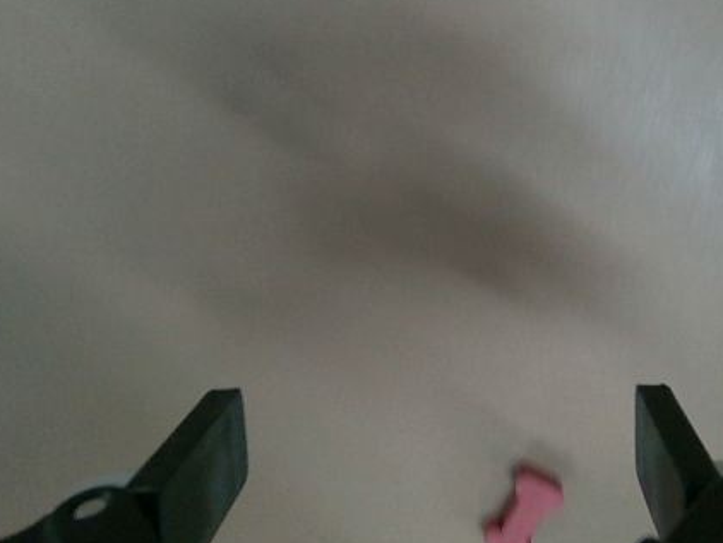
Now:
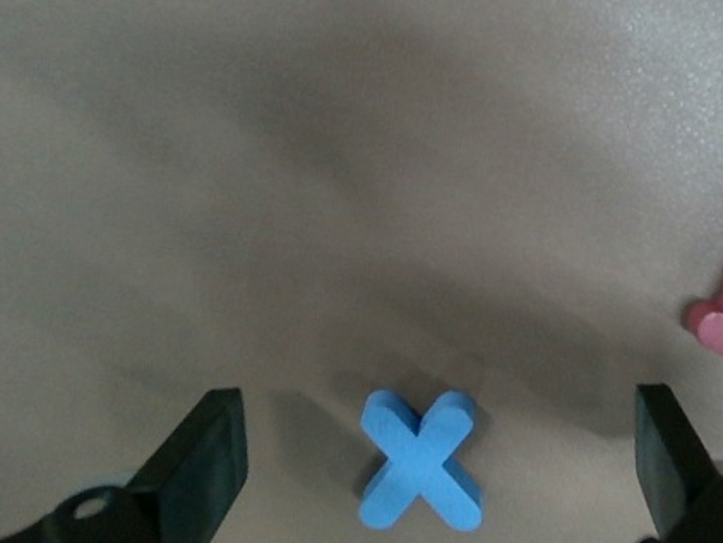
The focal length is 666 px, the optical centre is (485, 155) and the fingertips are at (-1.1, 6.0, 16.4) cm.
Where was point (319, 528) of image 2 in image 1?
out of view
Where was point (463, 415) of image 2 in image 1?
out of view
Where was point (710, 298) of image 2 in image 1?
[496, 518]
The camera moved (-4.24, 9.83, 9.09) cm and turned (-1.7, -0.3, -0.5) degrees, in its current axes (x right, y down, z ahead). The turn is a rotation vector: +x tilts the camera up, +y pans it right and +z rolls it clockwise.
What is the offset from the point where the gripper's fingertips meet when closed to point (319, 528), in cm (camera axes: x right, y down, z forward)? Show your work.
Match in image 1: out of view, so can't triangulate
Depth by eye ≈ 16.3 cm
Right of the camera ≈ -4.1 cm
Down from the camera ≈ 9.3 cm
From the fingertips = (right, down, depth) − fingertips = (-4.1, 9.3, 16.3) − (-1.1, 6.0, 16.4) = (-3.0, 3.3, -0.1) cm
Is that point where the fingertips would close? no
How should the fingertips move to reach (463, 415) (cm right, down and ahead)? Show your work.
Match in image 1: out of view, so can't triangulate
Depth by eye ≈ 14.7 cm
Right of the camera = (x − centre x) × depth ÷ focal length = (463 − 485) × 14.7 ÷ 666 = -0.5 cm
Down from the camera = (y − centre y) × depth ÷ focal length = (415 − 155) × 14.7 ÷ 666 = 5.7 cm
From the fingertips = (right, down, depth) − fingertips = (-0.5, 5.7, 14.7) − (-1.1, 6.0, 16.4) = (0.6, -0.3, -1.7) cm
Is that point where the fingertips would close? yes
